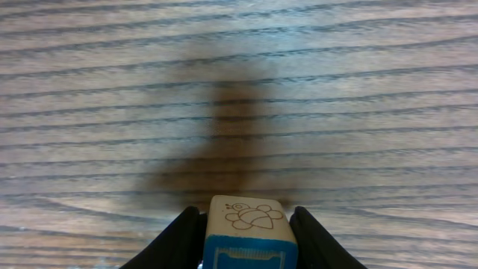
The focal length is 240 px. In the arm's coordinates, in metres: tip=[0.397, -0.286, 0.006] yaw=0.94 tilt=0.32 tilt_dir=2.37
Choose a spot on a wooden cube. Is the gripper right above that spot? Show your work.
Wooden cube: at (251, 243)
Going straight down, the gripper lands at: (236, 221)
Offset right in the image ≈ 0.003 m
Offset up in the image ≈ 0.004 m
Image right, in the arm's axes = (cos(yaw), sin(yaw)) = (cos(0.94), sin(0.94)) = (0.590, 0.808)
Image up, in the arm's axes = (-sin(yaw), cos(yaw)) = (-0.808, 0.590)
Move = offset right × image right + offset up × image up = 0.003 × (0.590, 0.808) + 0.004 × (-0.808, 0.590) = (-0.001, 0.005) m
Goal = tip + move = (0.397, -0.286) + (-0.001, 0.005) = (0.396, -0.281) m
Length of the move = √((-0.001)² + 0.005²) = 0.005 m
Lined up (within 0.02 m)? 0.005 < 0.02, so yes
